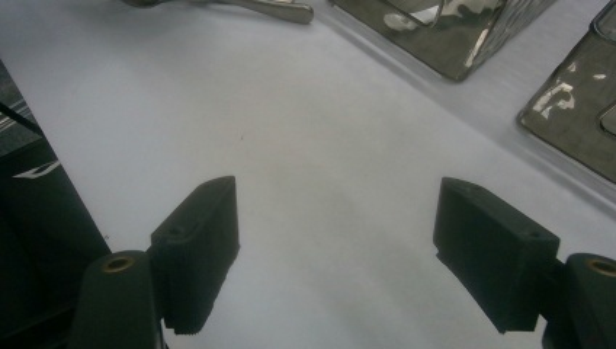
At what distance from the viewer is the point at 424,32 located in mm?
229

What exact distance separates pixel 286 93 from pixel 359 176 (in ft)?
0.29

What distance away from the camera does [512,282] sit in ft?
0.23

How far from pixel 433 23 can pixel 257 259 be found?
198mm

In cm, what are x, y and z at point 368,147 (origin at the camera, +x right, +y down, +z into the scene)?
(4.3, -1.9, 22.2)

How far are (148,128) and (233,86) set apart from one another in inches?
2.83

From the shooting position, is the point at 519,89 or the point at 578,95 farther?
the point at 519,89

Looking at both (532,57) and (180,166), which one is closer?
(180,166)

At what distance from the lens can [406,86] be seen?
0.24 metres

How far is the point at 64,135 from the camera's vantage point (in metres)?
0.24

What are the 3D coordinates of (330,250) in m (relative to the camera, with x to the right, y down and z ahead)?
(0.014, 0.046, 0.191)

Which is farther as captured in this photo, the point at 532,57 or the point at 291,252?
the point at 532,57

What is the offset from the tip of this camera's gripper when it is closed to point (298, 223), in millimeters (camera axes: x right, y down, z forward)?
(-14, 24, 87)

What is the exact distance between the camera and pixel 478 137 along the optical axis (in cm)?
22.0

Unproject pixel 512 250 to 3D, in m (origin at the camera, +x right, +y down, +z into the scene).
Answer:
(0.045, 0.017, 0.070)

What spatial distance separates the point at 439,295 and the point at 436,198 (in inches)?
2.34

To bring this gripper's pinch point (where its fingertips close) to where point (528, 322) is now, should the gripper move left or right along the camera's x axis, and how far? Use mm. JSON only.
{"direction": "right", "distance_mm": 42}

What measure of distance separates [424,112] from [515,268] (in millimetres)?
181

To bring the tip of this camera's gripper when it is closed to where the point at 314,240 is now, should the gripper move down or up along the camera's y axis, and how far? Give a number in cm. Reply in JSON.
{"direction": "down", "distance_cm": 3.4}

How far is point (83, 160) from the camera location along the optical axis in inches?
9.01

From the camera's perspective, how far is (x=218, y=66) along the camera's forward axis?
26.4cm

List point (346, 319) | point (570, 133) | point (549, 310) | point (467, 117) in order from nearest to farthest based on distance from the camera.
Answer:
point (549, 310)
point (346, 319)
point (570, 133)
point (467, 117)

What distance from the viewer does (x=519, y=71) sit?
0.24 metres

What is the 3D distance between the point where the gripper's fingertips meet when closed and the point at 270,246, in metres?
0.10

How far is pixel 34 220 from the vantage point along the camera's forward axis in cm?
26.2

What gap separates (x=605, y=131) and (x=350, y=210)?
153mm

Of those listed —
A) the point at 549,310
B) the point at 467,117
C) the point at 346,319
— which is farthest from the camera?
the point at 467,117
